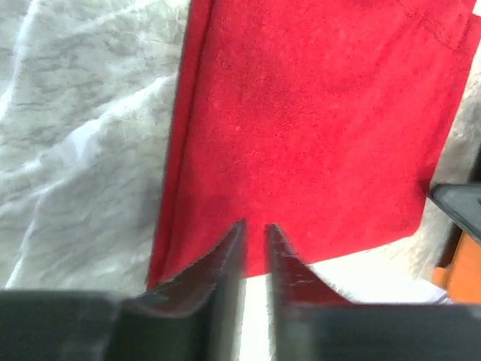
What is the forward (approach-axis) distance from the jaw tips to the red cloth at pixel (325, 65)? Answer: 9.5 centimeters
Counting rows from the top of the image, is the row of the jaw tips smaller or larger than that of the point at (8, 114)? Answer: larger
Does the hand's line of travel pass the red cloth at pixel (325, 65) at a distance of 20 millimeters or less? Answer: no
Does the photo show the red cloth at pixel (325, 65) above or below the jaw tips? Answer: above
